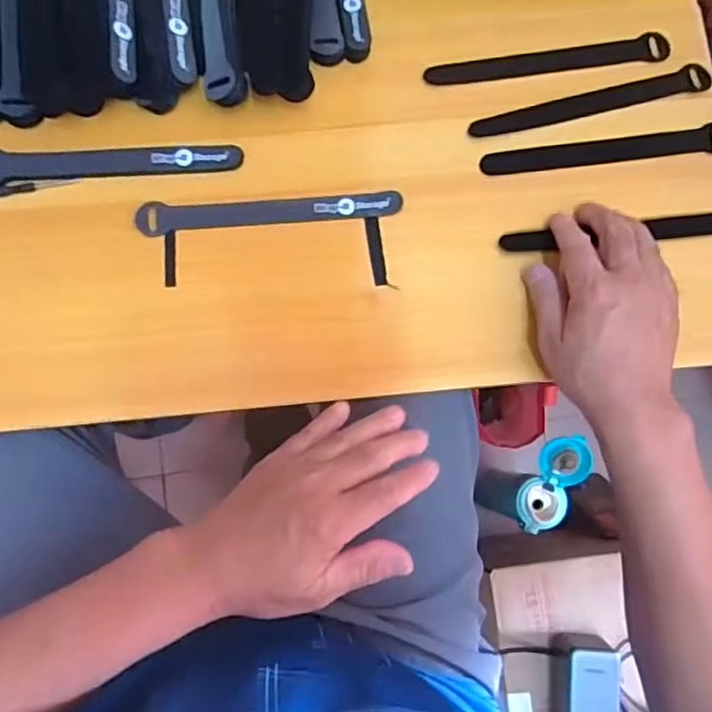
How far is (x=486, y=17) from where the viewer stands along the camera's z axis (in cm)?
47.3

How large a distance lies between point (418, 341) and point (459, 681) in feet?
0.87

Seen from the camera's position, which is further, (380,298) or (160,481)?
(160,481)

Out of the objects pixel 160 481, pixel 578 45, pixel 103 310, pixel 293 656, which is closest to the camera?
pixel 293 656

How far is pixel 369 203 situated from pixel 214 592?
0.955 ft

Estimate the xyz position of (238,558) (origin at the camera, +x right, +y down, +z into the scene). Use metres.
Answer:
(-0.067, 0.115, 0.331)

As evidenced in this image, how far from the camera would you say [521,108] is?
46.3cm

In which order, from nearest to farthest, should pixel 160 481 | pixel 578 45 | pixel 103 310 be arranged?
pixel 103 310
pixel 578 45
pixel 160 481

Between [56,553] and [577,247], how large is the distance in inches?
18.34

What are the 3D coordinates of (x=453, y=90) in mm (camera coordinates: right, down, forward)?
(78, -213, 466)

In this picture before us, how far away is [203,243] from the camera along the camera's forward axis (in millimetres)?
445

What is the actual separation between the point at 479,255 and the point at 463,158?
80mm

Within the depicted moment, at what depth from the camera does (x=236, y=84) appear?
429 millimetres

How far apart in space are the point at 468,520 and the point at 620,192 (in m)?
0.29

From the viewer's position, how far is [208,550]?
33.3 centimetres

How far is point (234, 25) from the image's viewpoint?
432 millimetres

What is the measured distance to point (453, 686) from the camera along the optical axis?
446 mm

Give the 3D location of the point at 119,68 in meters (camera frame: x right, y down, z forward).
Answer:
(-0.170, -0.208, 0.420)

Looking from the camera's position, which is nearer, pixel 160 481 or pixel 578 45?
pixel 578 45

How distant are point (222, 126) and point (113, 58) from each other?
0.09 meters

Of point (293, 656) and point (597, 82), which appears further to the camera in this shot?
point (597, 82)

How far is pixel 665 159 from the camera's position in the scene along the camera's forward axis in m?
0.46

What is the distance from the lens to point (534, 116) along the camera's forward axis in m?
0.46
